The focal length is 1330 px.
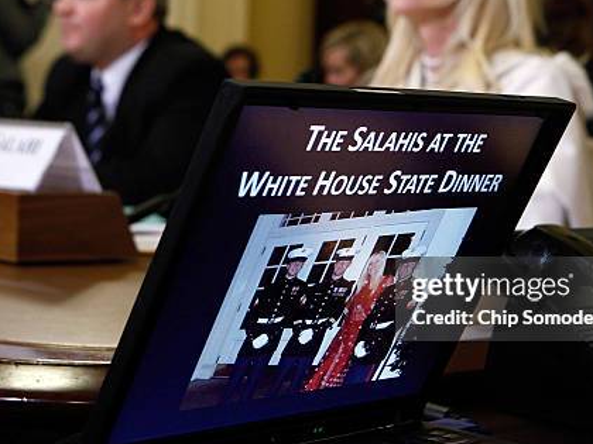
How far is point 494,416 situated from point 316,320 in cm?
31

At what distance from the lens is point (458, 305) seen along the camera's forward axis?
41.3 inches

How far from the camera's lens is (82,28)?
12.1 feet

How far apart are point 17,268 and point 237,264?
33.4 inches

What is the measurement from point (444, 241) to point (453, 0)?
1.71m

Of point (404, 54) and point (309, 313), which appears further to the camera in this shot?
point (404, 54)

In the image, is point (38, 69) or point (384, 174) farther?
point (38, 69)

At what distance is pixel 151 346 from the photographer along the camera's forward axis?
0.83 meters

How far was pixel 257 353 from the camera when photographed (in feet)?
2.96

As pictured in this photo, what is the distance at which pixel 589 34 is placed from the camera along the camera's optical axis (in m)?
4.98

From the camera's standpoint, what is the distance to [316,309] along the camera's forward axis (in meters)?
0.92

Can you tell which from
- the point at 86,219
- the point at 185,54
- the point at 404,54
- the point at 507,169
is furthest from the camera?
the point at 185,54

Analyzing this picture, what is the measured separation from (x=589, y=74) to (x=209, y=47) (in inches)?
99.8

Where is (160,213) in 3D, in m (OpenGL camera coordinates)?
(-0.24, 0.02, -2.38)

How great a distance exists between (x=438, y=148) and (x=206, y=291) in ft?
0.67

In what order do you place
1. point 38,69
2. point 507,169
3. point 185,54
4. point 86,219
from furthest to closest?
point 38,69
point 185,54
point 86,219
point 507,169

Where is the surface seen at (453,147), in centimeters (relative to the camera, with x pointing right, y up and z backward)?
(11, 5, -94)

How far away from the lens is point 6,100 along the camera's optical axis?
14.6ft

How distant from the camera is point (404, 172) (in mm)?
928

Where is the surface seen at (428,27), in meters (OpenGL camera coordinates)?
(0.27, 0.39, -2.68)

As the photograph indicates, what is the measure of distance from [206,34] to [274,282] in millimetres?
5995

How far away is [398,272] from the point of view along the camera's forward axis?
3.17 feet

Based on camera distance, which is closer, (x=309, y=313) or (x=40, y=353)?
(x=309, y=313)
